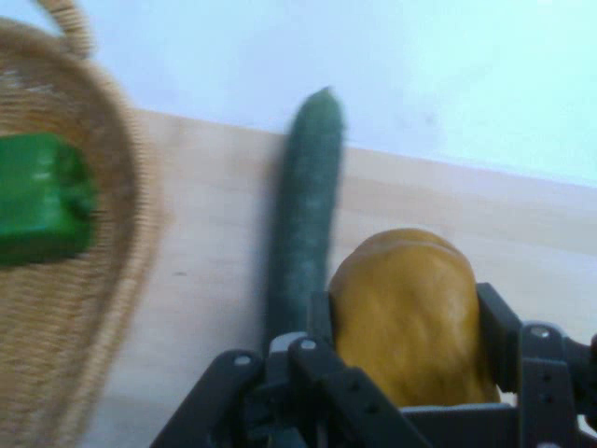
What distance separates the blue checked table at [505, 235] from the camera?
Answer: Can't see any blue checked table
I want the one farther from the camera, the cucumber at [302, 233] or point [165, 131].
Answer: Point [165, 131]
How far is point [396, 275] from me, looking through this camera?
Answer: 16.5 centimetres
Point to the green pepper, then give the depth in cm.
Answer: [41, 196], 30.5 centimetres
